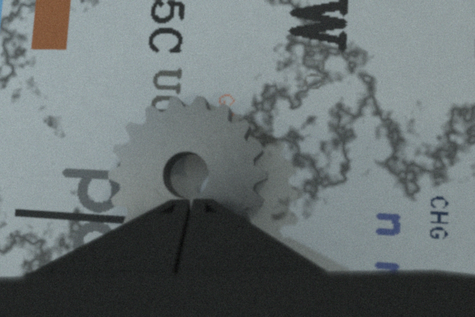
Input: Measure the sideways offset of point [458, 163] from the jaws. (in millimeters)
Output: right by 73 mm
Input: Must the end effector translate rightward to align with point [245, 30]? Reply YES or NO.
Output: YES
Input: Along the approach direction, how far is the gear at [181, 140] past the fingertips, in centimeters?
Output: 1.7 cm
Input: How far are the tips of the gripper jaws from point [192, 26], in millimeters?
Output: 58 mm
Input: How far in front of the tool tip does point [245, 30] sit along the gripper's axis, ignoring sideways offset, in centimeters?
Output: 3.9 cm
